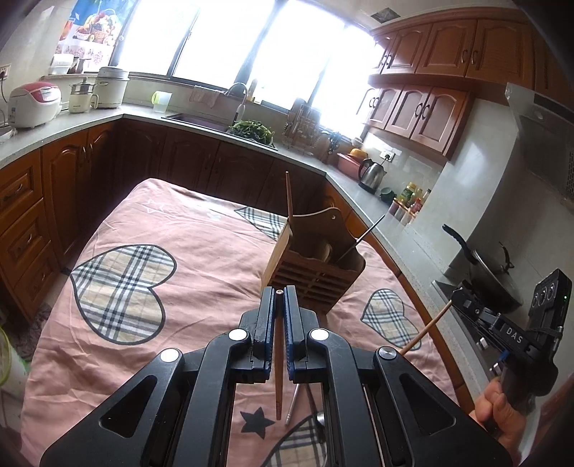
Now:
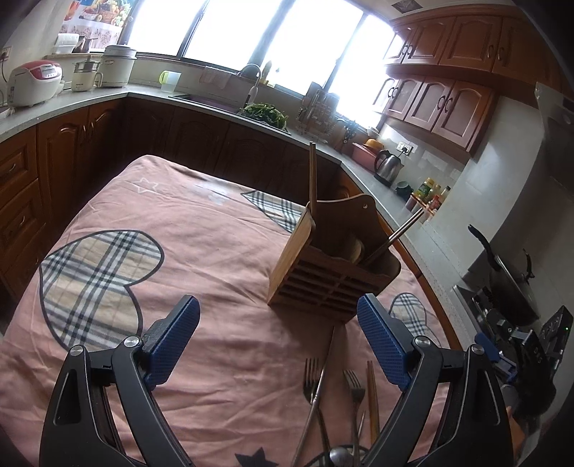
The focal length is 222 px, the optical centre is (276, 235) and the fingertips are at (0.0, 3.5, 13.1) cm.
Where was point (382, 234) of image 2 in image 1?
[349, 238]
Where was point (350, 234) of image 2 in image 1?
[322, 240]
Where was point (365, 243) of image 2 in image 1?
[334, 246]
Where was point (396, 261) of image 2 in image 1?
[362, 259]
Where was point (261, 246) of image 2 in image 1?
[253, 254]
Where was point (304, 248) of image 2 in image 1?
[285, 252]
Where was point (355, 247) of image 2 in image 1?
[325, 249]
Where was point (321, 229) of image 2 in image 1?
[298, 237]
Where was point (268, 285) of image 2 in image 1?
[260, 283]
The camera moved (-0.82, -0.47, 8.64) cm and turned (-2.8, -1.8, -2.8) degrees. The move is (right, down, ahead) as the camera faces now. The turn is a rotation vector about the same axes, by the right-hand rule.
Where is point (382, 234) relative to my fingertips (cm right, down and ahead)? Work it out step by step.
Same point in image 1: (349, 238)
Lens distortion: too large to triangulate
Depth ≈ 30.3 cm
Right of the camera ≈ 15.7 cm
Down from the camera ≈ -0.3 cm
Offset = (right, down, depth) − fingertips = (15.7, -0.3, 30.3) − (0.0, 3.5, 13.1) = (15.7, -3.8, 17.2) cm
If I closed now, would that point be between the fingertips? no
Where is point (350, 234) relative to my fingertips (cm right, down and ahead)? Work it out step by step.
Same point in image 1: (322, 240)
Lens distortion: too large to triangulate
Depth ≈ 29.2 cm
Right of the camera ≈ 10.2 cm
Down from the camera ≈ -0.1 cm
Offset = (right, down, depth) − fingertips = (10.2, -0.1, 29.2) − (0.0, 3.5, 13.1) = (10.2, -3.6, 16.1) cm
If I closed now, would that point be between the fingertips? no
